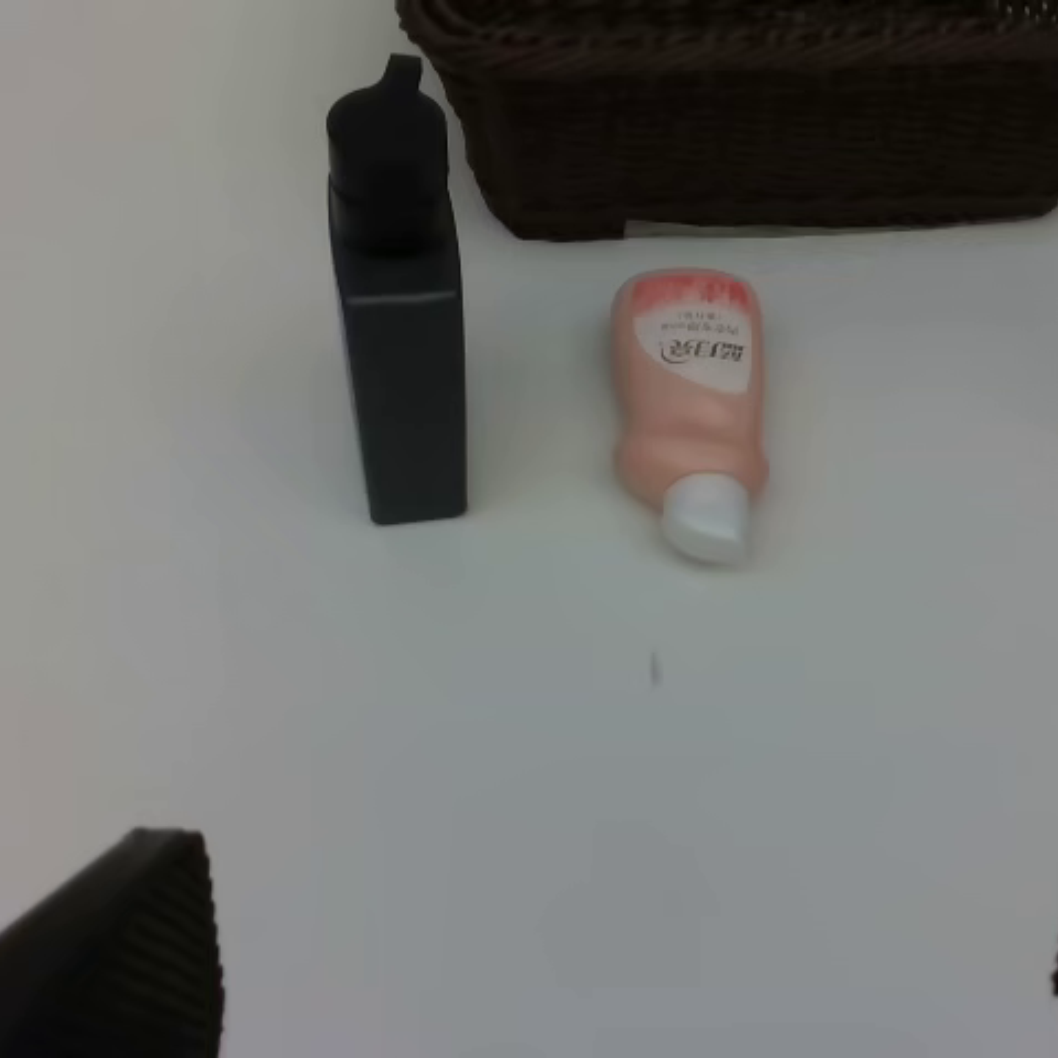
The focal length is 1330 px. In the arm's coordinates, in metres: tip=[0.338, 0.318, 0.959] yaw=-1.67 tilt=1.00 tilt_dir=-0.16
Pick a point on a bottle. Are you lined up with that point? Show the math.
Bottle: at (408, 331)
Going straight down, the gripper lands: below the image
Gap right in the image ≈ -0.041 m
Gap up in the image ≈ 0.216 m
Image right, in the arm's axes = (cos(yaw), sin(yaw)) = (cos(-1.67), sin(-1.67)) = (-0.099, -0.995)
Image up, in the arm's axes = (-sin(yaw), cos(yaw)) = (0.995, -0.099)
Move = gap right × image right + gap up × image up = -0.041 × (-0.099, -0.995) + 0.216 × (0.995, -0.099) = (0.219, 0.019) m
New position = tip + move = (0.338, 0.318) + (0.219, 0.019) = (0.557, 0.337) m
Distance to move = √(0.219² + 0.019²) = 0.220 m
Lined up (within 0.02 m)? 0.220 ≥ 0.02, so no
